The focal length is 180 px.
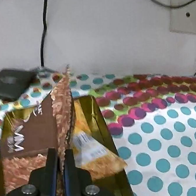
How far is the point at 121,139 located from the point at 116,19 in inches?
9.70

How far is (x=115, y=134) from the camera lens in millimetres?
305

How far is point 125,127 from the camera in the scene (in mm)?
316

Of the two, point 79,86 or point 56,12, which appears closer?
point 56,12

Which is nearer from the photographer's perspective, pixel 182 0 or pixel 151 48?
pixel 182 0

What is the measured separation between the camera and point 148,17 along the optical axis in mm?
354

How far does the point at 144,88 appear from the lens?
0.401 meters

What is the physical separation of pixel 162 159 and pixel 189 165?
5.1cm

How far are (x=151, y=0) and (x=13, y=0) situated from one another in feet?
0.996

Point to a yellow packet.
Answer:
(89, 149)

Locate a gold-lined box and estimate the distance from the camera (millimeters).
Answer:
(109,137), 237 millimeters

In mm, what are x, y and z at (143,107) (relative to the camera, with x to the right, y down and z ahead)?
(93, 18, 355)

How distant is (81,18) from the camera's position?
367mm

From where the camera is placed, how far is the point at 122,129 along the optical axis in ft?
1.033

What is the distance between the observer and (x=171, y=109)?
0.347m

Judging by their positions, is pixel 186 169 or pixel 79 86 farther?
pixel 79 86

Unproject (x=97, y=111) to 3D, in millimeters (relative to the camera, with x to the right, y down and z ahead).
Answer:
(-1, 20, 281)

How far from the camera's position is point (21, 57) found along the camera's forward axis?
432mm

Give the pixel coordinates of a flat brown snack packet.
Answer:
(39, 134)

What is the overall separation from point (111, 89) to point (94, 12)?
0.173 m
